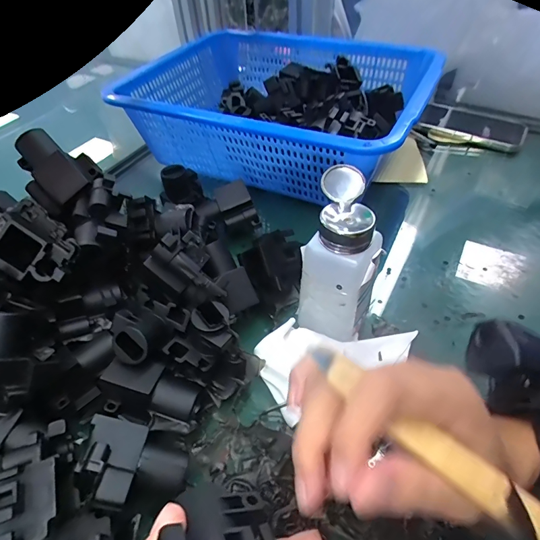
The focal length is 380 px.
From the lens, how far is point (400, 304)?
1.231 feet

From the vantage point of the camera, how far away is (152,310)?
306 millimetres

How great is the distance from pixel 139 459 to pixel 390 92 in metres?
0.545

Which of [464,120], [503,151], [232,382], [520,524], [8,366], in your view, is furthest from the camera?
[464,120]

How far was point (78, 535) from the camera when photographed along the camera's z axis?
0.231 m

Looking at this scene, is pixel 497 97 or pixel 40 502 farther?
pixel 497 97

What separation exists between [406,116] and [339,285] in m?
0.222

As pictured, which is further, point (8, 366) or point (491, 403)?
point (8, 366)

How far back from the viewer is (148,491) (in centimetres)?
25.3

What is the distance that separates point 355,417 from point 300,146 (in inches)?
12.98

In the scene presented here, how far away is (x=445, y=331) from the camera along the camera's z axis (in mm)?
355

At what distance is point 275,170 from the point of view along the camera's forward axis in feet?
1.510

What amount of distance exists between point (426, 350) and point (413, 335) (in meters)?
0.017

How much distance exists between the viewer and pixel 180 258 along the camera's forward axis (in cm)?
29.5

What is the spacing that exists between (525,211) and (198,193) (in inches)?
23.41

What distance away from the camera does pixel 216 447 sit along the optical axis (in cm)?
29.2

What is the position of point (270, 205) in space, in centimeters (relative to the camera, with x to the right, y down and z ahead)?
(0.1, -10.2, 59.0)

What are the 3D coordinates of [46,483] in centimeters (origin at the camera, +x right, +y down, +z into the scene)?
(-13.6, 13.0, 22.8)

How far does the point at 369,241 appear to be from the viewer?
0.285 m

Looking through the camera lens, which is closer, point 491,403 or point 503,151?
point 491,403

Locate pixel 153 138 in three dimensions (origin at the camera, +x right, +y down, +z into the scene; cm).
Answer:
(-16.0, -18.2, 51.8)

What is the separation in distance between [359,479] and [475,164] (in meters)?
0.620

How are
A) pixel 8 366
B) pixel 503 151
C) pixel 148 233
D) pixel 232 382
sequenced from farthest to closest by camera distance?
pixel 503 151 → pixel 148 233 → pixel 232 382 → pixel 8 366
